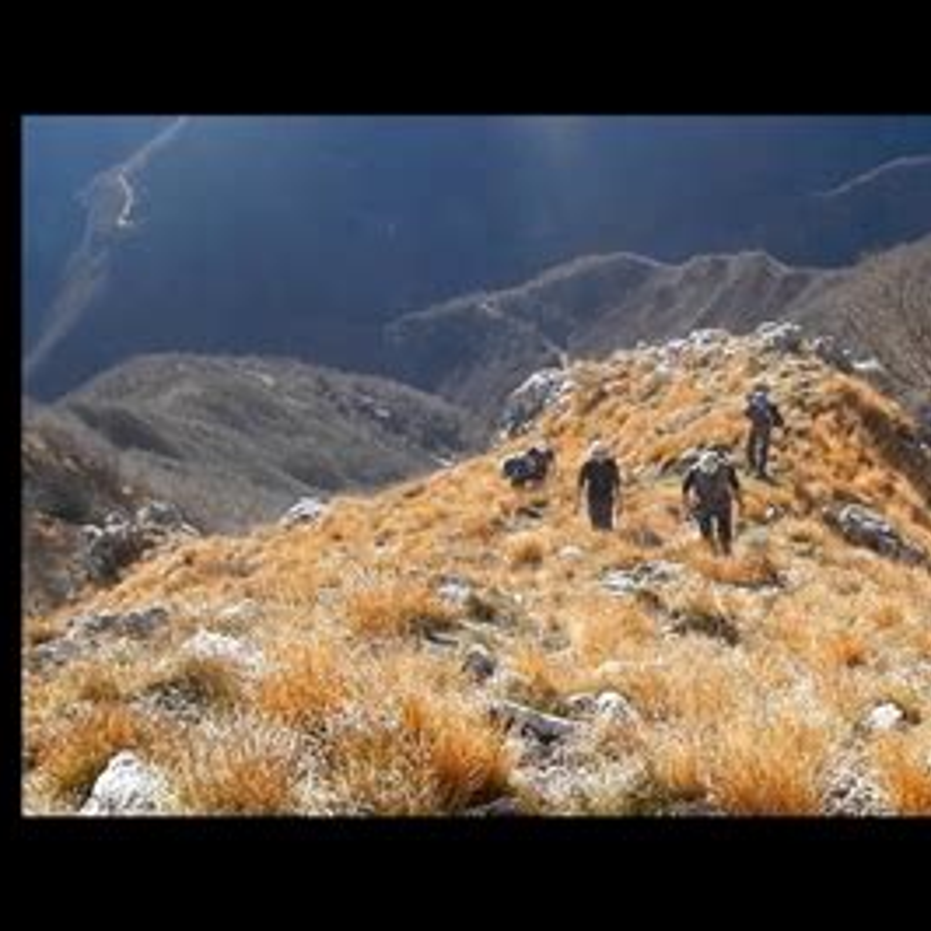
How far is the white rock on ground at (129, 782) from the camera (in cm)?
508.6
